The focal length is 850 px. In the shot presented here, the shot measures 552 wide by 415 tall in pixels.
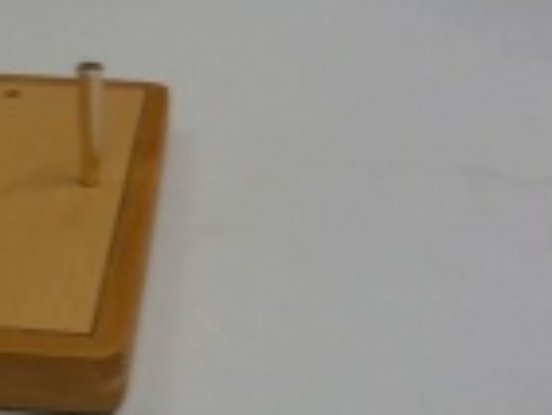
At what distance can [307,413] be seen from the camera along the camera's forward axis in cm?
21.3

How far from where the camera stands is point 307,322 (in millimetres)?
244

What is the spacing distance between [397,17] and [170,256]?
273mm

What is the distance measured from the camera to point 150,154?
27.8 centimetres

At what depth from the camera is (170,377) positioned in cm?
21.7

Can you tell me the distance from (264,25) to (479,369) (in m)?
0.27

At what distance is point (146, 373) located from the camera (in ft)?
0.71

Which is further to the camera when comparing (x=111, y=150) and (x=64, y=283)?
(x=111, y=150)

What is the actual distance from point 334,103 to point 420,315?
0.15 m

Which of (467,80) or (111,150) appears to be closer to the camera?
(111,150)

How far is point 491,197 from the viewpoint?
1.044 feet

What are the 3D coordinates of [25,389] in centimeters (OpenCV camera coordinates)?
(-6.0, 4.4, 19.5)

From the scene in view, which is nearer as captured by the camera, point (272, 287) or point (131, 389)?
point (131, 389)

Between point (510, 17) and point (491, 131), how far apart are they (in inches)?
6.31

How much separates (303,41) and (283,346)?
0.25 metres

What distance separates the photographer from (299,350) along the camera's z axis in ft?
0.76

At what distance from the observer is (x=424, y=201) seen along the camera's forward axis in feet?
1.02

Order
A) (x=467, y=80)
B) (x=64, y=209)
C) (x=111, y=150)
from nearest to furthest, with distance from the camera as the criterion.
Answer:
1. (x=64, y=209)
2. (x=111, y=150)
3. (x=467, y=80)

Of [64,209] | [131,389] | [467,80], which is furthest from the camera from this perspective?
[467,80]

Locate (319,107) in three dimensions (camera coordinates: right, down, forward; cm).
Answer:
(1.7, -4.3, 37.3)

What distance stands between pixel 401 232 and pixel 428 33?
0.674ft

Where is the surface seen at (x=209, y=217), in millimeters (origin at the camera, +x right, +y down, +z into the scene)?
(-23, 3, 288)

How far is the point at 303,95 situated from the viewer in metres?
0.38
